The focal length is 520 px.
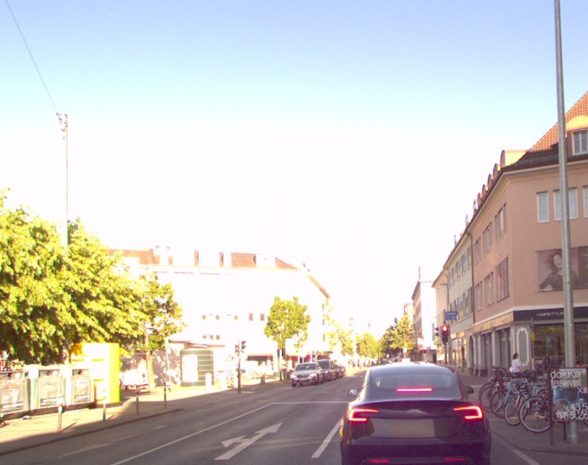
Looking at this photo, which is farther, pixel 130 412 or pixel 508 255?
pixel 508 255

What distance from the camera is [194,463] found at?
305 inches

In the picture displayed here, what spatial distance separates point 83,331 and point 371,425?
18174mm

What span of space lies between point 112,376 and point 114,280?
4.12 meters

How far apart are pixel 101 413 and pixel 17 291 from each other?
449 centimetres

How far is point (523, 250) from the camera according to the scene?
25.9m

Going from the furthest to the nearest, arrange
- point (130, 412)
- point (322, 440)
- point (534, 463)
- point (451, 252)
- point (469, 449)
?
point (451, 252) > point (130, 412) > point (322, 440) > point (534, 463) > point (469, 449)

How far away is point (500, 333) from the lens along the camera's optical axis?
29870mm

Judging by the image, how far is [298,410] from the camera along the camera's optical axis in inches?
615

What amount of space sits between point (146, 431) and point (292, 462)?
696 cm

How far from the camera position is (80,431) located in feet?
44.8

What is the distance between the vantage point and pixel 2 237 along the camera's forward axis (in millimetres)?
17946

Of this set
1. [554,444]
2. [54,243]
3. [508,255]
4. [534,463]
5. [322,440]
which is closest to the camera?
[534,463]

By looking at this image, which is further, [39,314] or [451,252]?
[451,252]

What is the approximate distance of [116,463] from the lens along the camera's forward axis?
8402 millimetres

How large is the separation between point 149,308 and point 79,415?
17386 mm

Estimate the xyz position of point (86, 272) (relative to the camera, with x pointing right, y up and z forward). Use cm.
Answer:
(-732, -163, 2068)

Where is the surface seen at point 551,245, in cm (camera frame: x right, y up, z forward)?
(1323, -45, 2526)

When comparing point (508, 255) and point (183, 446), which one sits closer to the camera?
point (183, 446)

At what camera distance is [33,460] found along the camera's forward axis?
31.9ft

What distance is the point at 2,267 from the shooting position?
57.0ft

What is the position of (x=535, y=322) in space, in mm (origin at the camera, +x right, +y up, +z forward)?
(12469, -4301, 24805)

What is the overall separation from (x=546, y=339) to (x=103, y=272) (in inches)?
953
